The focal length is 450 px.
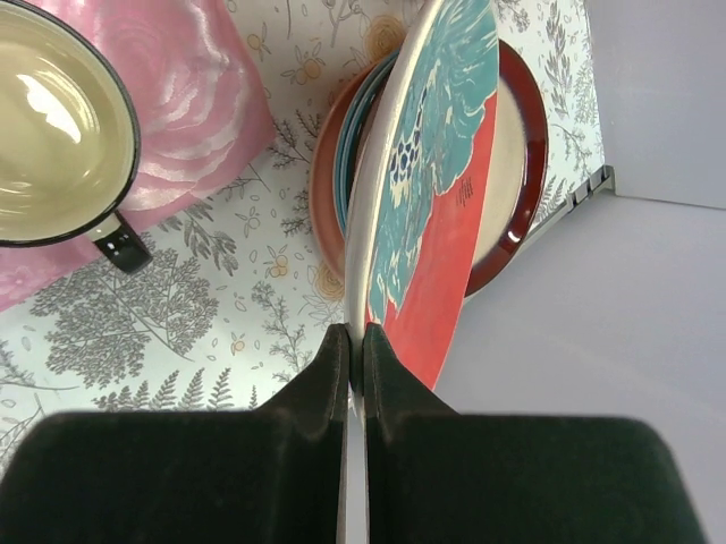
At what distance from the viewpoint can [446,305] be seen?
0.715 ft

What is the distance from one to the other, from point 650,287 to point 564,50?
248 millimetres

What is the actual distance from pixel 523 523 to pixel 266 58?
12.20 inches

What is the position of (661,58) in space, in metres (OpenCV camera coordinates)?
(0.292, -0.214, 0.430)

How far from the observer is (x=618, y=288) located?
1.466ft

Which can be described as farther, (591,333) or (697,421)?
(591,333)

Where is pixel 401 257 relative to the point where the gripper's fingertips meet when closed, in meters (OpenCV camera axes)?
(0.015, -0.026, 0.011)

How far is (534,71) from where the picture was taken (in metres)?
0.421

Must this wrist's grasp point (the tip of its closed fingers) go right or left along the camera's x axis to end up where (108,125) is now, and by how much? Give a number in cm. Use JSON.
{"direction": "left", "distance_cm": 10.1}

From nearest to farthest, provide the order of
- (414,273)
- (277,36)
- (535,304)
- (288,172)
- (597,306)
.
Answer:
(414,273), (277,36), (288,172), (597,306), (535,304)

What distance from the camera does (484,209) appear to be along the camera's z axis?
0.379 meters

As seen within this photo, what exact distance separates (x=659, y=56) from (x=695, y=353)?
0.287 meters

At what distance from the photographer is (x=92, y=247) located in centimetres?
25.1

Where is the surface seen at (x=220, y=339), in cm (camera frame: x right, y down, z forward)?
(-10.5, 4.6, 32.7)

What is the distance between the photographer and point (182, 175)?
0.859ft

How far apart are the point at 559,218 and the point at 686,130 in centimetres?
15.1

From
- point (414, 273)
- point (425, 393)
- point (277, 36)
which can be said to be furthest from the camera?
point (277, 36)

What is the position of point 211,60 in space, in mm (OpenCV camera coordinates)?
(-83, -118, 240)

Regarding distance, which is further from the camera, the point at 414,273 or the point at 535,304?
the point at 535,304

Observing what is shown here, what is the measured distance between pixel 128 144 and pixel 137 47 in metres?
0.087

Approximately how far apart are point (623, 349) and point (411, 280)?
1.014 feet

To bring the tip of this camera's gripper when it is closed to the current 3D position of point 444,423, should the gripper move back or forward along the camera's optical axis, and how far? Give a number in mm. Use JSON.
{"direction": "back", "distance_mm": 115}

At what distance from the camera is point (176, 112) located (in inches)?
9.80

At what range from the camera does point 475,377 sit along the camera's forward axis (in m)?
0.428

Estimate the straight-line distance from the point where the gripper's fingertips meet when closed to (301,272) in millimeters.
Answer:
204

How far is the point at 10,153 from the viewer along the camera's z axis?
163mm

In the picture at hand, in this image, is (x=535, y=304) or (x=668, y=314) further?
(x=535, y=304)
